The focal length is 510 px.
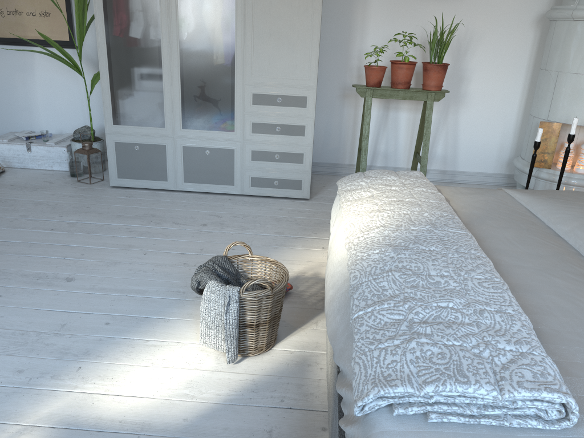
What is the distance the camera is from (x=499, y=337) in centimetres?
102

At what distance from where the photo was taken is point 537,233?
170cm

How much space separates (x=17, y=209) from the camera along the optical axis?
3162mm

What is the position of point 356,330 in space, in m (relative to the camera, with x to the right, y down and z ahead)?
(0.14, 0.22, 1.11)

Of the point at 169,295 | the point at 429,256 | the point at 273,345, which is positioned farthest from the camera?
the point at 169,295

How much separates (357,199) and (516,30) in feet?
9.03

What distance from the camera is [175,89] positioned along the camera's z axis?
3.34m

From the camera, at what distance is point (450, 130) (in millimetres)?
4074

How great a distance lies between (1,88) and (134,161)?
157 centimetres

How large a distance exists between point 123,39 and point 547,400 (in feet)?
20.0

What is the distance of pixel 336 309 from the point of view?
1.34 meters

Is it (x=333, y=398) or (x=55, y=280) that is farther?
(x=55, y=280)

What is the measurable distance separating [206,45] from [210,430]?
15.7 feet

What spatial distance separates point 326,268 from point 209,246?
1261mm

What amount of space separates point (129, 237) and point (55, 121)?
6.53 feet

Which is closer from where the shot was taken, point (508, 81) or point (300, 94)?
point (300, 94)

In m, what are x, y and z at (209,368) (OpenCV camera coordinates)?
(-0.30, 0.50, 1.82)

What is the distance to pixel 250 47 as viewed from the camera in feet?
10.6

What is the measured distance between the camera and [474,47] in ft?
12.6

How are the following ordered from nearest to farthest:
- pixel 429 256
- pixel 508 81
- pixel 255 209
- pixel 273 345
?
pixel 429 256 → pixel 273 345 → pixel 255 209 → pixel 508 81

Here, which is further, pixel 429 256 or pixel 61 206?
pixel 61 206

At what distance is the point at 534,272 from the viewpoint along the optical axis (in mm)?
1398

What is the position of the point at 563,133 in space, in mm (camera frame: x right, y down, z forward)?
(1905, -664, 3553)
